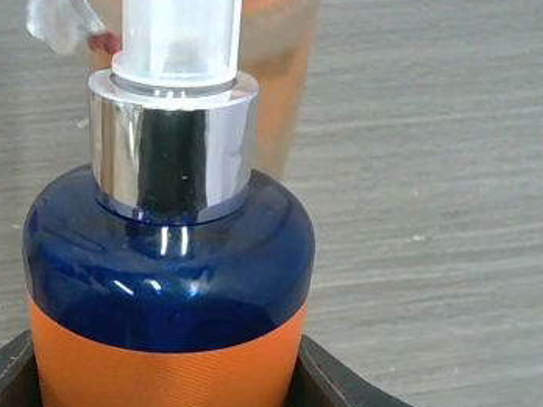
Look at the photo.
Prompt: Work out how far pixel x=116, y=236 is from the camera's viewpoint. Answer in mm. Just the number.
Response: 98

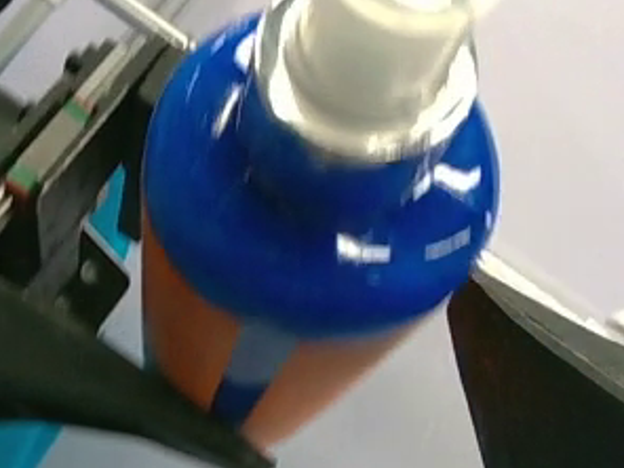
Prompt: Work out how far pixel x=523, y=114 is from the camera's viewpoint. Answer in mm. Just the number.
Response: 760

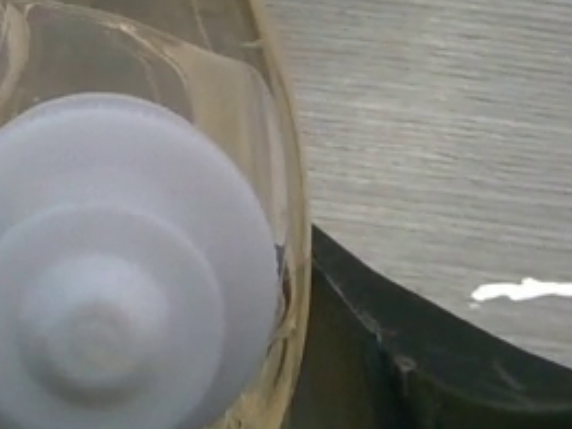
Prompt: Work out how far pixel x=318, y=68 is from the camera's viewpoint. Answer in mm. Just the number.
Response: 252

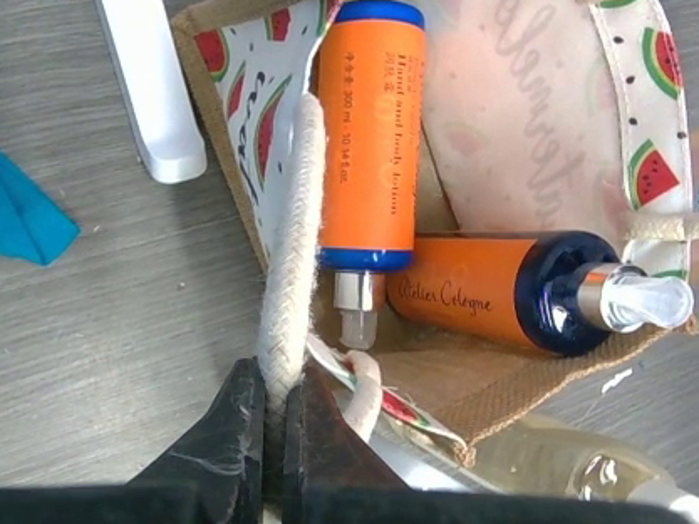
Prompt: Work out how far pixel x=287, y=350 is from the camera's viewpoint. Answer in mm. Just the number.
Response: 123

